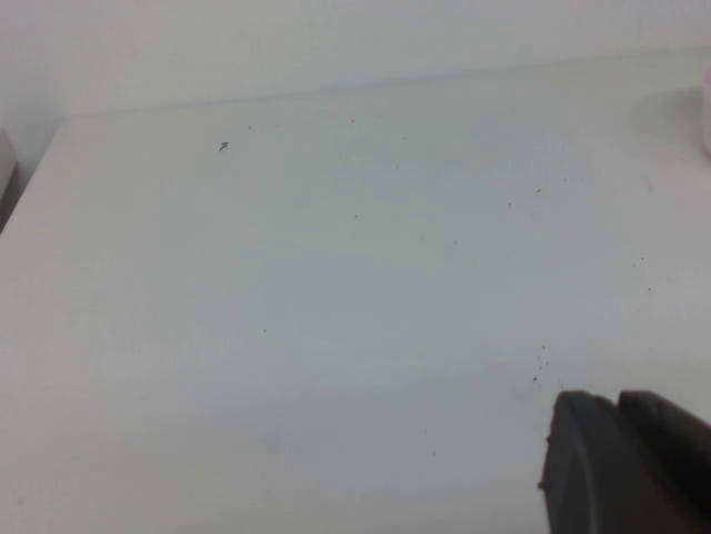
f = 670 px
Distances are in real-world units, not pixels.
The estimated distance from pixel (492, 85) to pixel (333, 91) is 13.6 cm.
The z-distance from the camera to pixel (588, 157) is 47.7 cm.
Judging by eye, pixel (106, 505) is 28.3 cm from the camera.
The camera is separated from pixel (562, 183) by 45.4 cm.
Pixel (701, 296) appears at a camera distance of 36.0 cm.
